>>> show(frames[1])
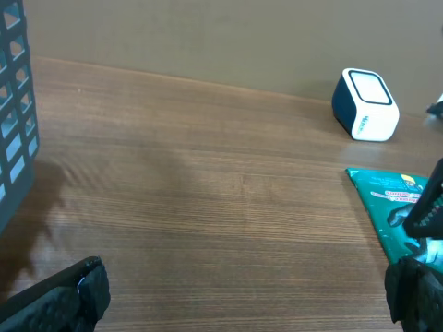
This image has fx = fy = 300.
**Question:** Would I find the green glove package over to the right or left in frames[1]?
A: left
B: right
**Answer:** B

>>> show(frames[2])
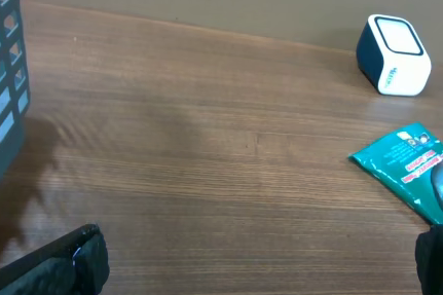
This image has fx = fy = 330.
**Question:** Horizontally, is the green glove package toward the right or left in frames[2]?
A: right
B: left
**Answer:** A

